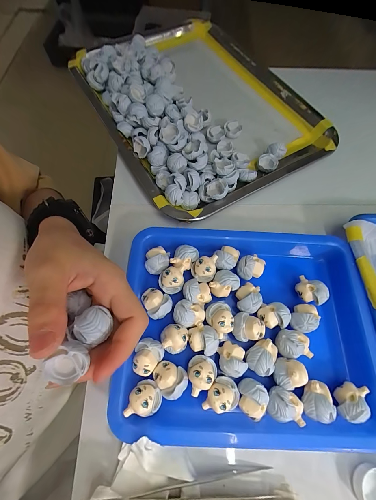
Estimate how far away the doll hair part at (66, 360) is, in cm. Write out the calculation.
Endpoints: (49, 383), (86, 346)
True size ≈ 2.9 cm
Apparent size = √((86 − 49)² + (383 − 346)²) = 52 px
Focal length ≈ 230 px
Distance = focal length × true size / apparent size = 230 × 2.9 / 52 = 12.8 cm
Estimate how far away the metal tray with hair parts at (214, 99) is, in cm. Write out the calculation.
Endpoints: (161, 32), (257, 191)
True size ≈ 26.5 cm
Apparent size = √((257 − 161)² + (191 − 32)²) = 186 px
Distance = focal length × true size / apparent size = 230 × 26.5 / 186 = 32.8 cm
